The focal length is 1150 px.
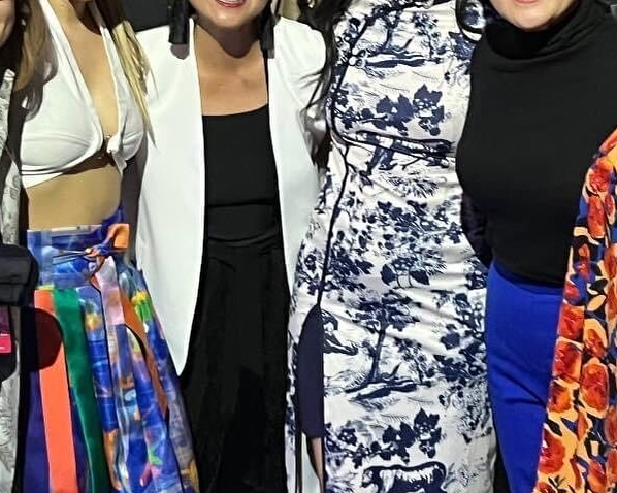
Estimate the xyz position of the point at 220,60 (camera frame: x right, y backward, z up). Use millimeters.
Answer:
(-169, -2187, 356)

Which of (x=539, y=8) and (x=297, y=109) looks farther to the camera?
(x=297, y=109)

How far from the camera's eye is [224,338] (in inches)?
88.0

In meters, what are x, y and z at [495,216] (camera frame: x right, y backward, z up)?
(0.30, -1.86, 0.05)

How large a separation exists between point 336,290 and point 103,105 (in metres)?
0.54

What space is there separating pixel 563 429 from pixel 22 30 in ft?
3.58

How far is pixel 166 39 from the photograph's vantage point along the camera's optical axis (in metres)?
2.21

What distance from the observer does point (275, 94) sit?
7.15 feet

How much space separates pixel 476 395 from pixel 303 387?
12.9 inches

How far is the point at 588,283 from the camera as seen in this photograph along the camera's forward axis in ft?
5.44

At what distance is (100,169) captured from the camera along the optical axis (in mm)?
2052

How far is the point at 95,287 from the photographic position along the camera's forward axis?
2.02 m

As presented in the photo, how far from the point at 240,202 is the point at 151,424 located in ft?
1.44

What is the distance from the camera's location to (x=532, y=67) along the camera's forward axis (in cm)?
183

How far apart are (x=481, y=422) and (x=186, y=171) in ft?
2.32

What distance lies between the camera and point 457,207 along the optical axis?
6.56 ft

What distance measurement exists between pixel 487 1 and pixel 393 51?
0.19 metres

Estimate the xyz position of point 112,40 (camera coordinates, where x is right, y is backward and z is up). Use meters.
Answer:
(-0.37, -2.16, 0.39)

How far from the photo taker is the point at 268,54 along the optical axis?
7.22ft
